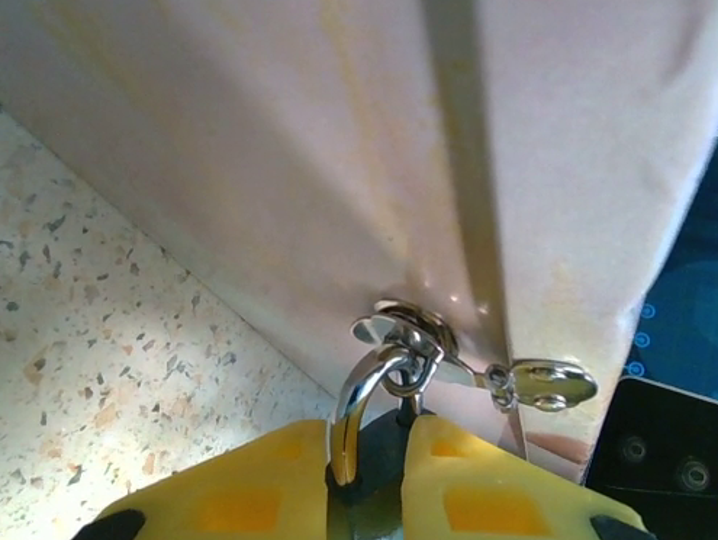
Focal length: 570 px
The picture puts the spot at pixel <76, 330> at a depth of 0.10 m.
For the spot at pixel <125, 125> versus the spot at pixel <121, 227>, closer to the camera is the spot at pixel <125, 125>.
Comparing the spot at pixel <699, 375> with the spot at pixel <28, 449>, the object at greater depth is the spot at pixel <699, 375>.
In camera coordinates, the spot at pixel <160, 299> has a depth of 0.12 m.
In camera coordinates, the spot at pixel <437, 299> has a depth of 0.09 m.
The distance of the spot at pixel <76, 330> from the spot at pixel <121, 227> is about 0.02 m.
